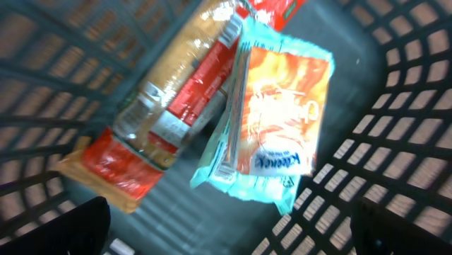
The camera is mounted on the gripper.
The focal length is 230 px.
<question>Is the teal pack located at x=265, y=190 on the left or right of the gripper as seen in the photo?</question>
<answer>Right</answer>
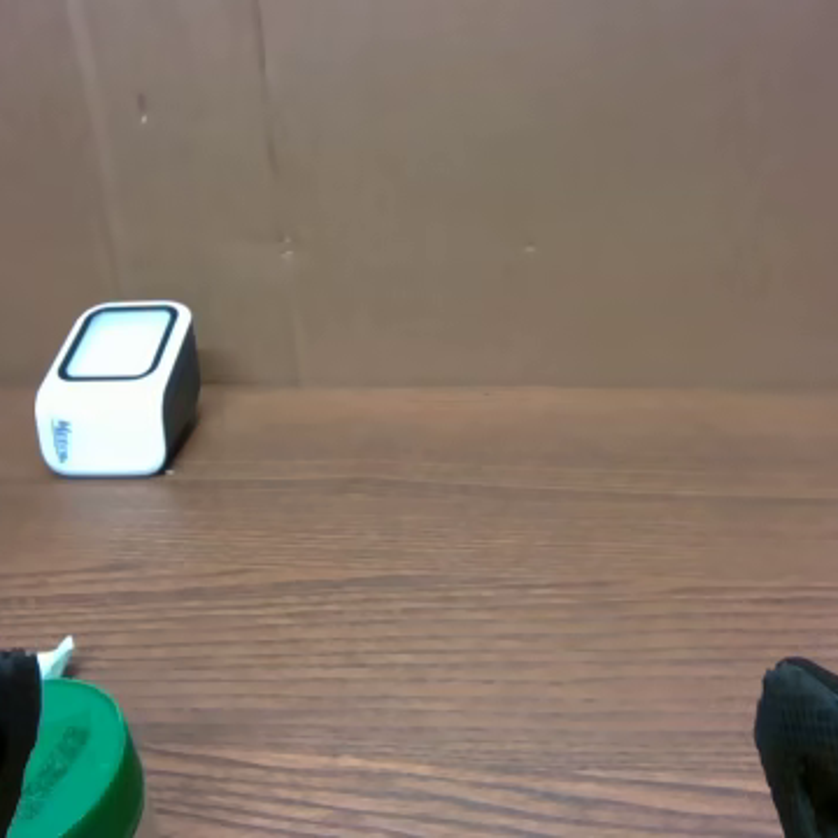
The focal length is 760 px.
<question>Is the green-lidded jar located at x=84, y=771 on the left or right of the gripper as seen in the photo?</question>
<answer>Left</answer>
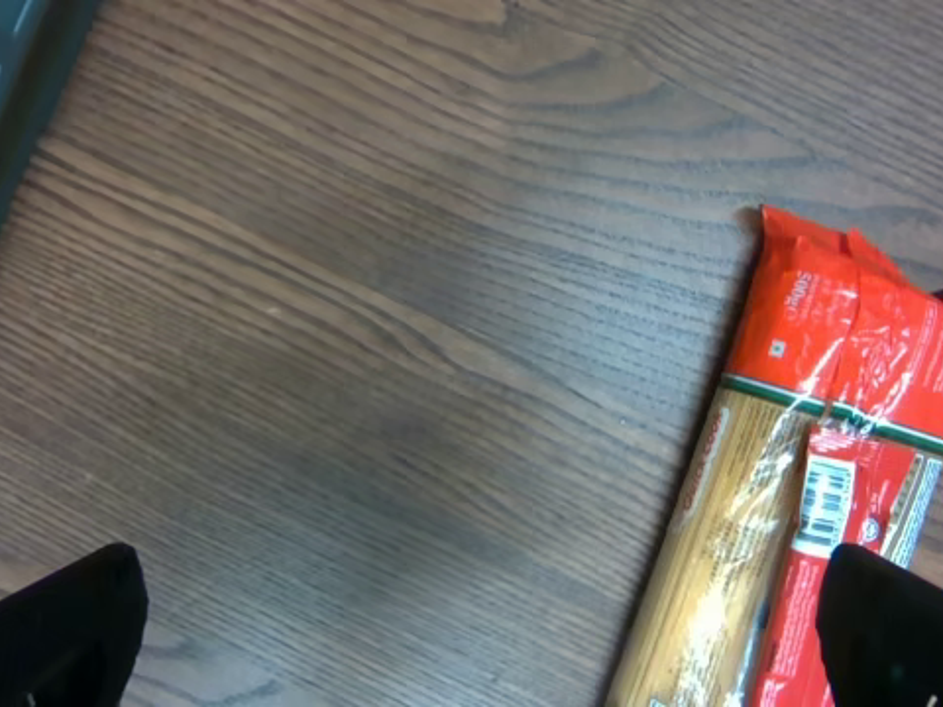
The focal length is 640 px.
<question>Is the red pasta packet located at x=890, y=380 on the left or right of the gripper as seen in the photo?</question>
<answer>Right</answer>
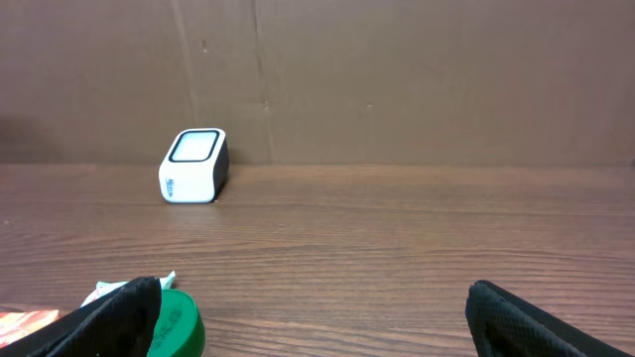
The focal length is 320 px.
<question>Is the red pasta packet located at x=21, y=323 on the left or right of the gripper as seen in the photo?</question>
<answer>Left</answer>
